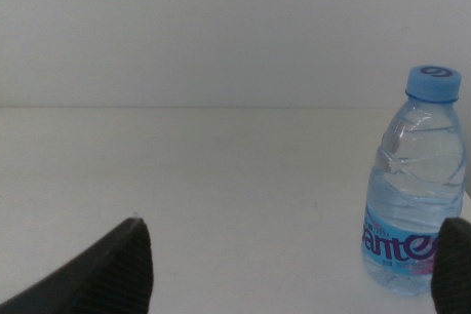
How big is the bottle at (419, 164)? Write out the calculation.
Physical span ≈ 16.2 cm
Endpoints: (397, 292), (437, 66)
Apparent span = √((437 - 397)² + (292 - 66)²) = 230 px
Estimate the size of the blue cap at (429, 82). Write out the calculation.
Physical span ≈ 2.9 cm
Endpoints: (409, 79), (459, 88)
Apparent span = √((459 - 409)² + (88 - 79)²) = 51 px
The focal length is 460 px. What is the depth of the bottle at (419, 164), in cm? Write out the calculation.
Depth = focal length × physical span / apparent span = 460 × 16.2 / 230 = 32.4 cm
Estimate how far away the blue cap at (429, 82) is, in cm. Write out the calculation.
Depth = focal length × physical span / apparent span = 460 × 2.9 / 51 = 26.2 cm
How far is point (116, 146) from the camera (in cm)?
53.7
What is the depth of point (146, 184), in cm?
46.6
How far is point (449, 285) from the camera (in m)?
0.11
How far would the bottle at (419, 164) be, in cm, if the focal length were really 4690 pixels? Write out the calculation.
Depth = focal length × physical span / apparent span = 4690 × 16.2 / 230 = 330.3 cm
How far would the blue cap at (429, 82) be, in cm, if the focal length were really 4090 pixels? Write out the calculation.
Depth = focal length × physical span / apparent span = 4090 × 2.9 / 51 = 232.6 cm
